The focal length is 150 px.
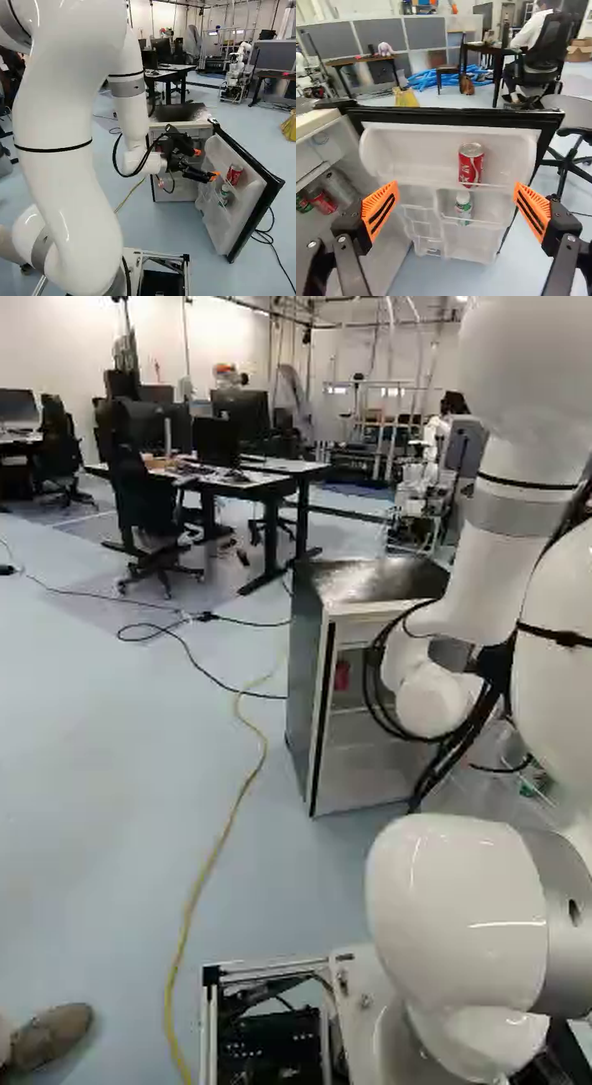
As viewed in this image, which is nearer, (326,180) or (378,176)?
(378,176)

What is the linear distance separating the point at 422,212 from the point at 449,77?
10.268 ft

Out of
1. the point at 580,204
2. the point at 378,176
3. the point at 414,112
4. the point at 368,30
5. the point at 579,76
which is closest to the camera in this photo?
the point at 414,112

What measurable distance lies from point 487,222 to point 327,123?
19.07 inches

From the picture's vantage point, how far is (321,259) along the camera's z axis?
0.10 metres

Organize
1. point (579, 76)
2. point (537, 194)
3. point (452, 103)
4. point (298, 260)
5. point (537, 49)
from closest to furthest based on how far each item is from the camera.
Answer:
point (298, 260) → point (537, 194) → point (537, 49) → point (452, 103) → point (579, 76)

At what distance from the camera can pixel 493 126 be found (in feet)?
0.94

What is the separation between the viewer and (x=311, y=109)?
354 millimetres

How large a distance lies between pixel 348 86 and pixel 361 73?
350 millimetres

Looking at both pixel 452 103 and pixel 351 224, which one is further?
pixel 452 103

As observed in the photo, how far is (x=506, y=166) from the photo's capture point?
13.01 inches

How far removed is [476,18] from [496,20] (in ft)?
20.79

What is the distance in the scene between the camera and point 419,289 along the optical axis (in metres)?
0.65

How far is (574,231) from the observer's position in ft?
0.34

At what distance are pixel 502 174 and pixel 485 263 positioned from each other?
613 millimetres

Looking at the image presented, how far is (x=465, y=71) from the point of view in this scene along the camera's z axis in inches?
109.28

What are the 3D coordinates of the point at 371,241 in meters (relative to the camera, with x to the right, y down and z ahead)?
(-0.062, 0.080, 0.127)

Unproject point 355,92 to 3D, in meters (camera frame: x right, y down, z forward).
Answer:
(-1.729, -1.099, 3.092)

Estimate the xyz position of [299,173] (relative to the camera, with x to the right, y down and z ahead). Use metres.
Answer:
(-0.358, 0.065, 0.387)

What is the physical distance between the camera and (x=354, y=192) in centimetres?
60.1

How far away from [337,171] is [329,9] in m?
4.08

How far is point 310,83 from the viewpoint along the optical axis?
2371 mm

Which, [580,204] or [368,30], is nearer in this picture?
[580,204]
